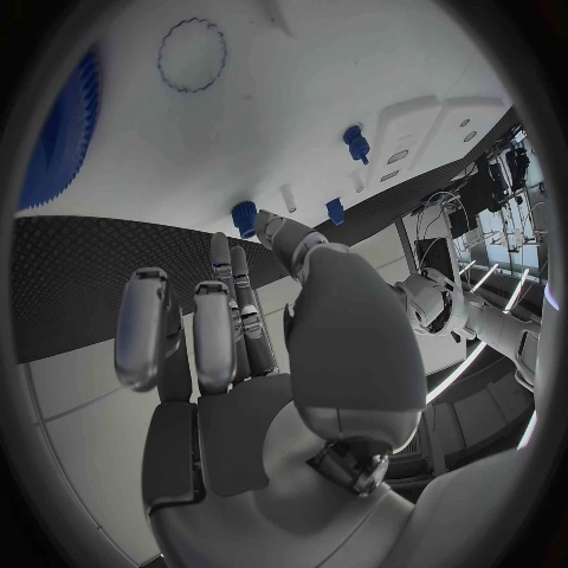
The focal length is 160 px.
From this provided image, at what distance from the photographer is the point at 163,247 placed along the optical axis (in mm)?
143

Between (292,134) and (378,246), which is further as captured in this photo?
(378,246)

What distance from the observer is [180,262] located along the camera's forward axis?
19.3 cm

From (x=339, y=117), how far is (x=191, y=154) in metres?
0.092

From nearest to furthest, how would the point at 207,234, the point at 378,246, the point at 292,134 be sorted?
the point at 292,134, the point at 207,234, the point at 378,246

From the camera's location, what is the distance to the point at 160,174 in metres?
0.068

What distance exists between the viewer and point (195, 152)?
2.72 inches

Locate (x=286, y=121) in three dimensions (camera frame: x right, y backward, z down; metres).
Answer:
(0.004, -0.073, -0.074)

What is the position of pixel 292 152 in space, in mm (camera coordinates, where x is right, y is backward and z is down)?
(10, -99, -75)

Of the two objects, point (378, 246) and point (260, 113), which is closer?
point (260, 113)

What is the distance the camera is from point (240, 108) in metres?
0.058

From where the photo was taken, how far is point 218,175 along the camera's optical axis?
0.305 ft

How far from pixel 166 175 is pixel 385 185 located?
265 millimetres

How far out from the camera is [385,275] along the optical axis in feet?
4.032

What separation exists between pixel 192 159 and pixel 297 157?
0.074m

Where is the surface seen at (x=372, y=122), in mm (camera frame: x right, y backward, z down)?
(68, -83, -95)

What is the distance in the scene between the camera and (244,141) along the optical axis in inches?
3.04

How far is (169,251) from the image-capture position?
0.509 feet

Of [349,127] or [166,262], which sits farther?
[166,262]

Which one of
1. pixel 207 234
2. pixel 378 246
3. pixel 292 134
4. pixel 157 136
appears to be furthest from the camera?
pixel 378 246

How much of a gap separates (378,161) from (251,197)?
0.421 ft

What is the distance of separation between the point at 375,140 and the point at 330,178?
5.5cm

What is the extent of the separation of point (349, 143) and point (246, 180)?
0.080 metres
